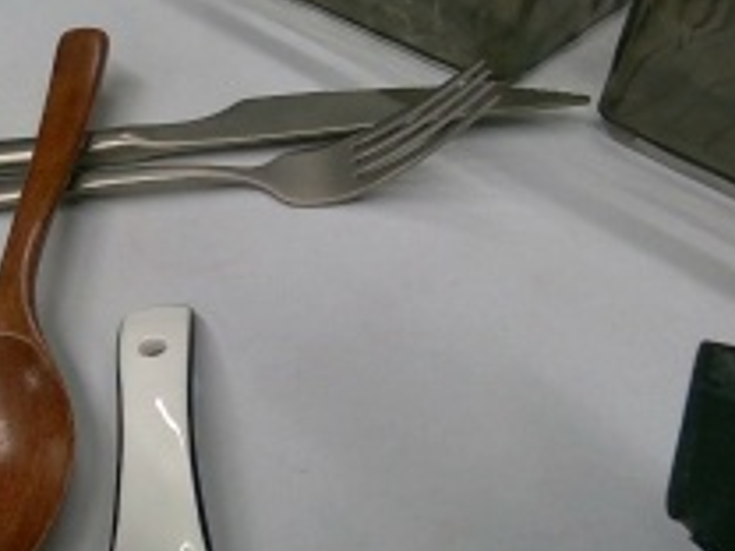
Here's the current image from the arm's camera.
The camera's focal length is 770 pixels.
[request] the camera and the knife at pixel column 189, row 128 less than 19 inches apart?
[reply] yes
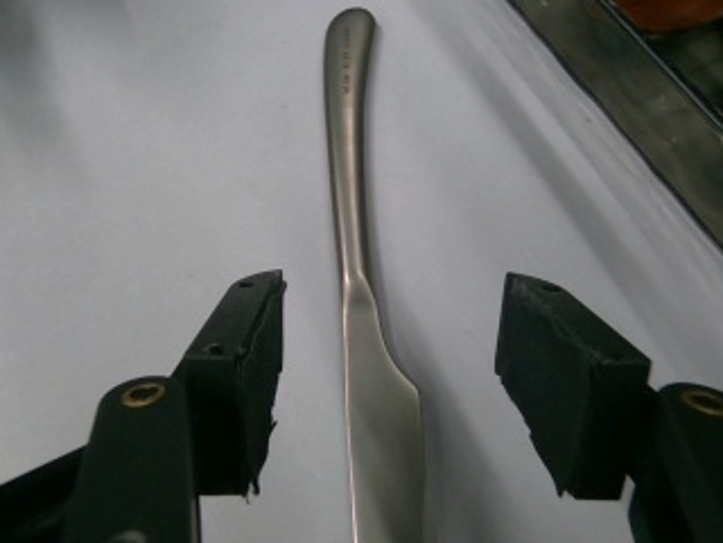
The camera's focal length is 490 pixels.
[request] the camera and pixel column 410, row 501 less than 2 inches apart?
[reply] no
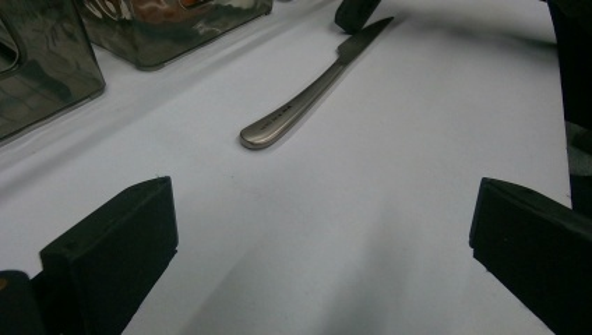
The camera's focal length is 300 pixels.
[request] the camera and pixel column 327, row 24 less than 30 inches apart?
[reply] yes
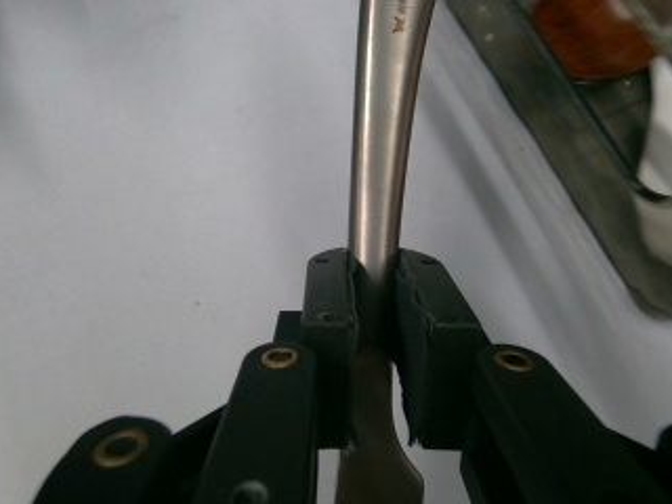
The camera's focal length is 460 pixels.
[request] the camera and the metal knife at pixel column 383, row 135 less than 6 inches apart?
[reply] yes
